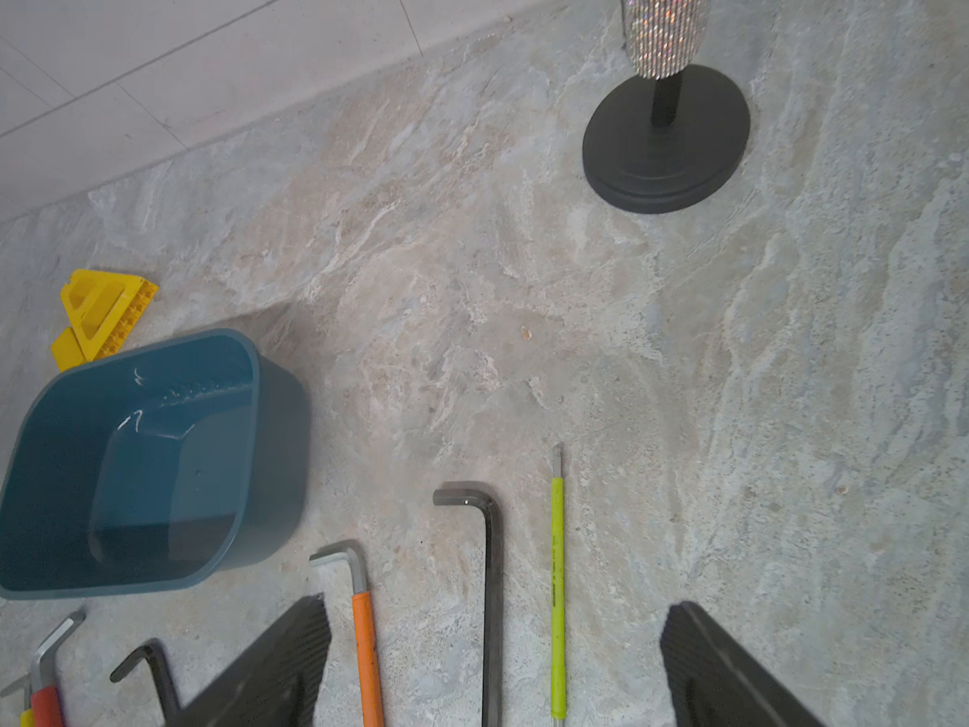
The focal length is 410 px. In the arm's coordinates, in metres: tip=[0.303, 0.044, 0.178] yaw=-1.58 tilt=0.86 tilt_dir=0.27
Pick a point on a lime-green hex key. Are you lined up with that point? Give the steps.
Lime-green hex key: pixel (557, 452)
Going straight down, the gripper lands at: (582, 573)
Gap right in the picture ≈ -0.011 m
Gap up in the picture ≈ 0.068 m
Picture right, in the arm's axes = (cos(yaw), sin(yaw)) = (cos(-1.58), sin(-1.58)) = (-0.009, -1.000)
Picture up, in the arm's axes = (-sin(yaw), cos(yaw)) = (1.000, -0.009)
Move = gap right * picture right + gap up * picture up = -0.011 * (-0.009, -1.000) + 0.068 * (1.000, -0.009) = (0.068, 0.010) m
Goal = tip + move = (0.303, 0.044) + (0.068, 0.010) = (0.371, 0.054) m
Length of the move = sqrt(0.068^2 + 0.010^2) = 0.069 m
Lined up (within 0.02 m)? 0.069 >= 0.02, so no
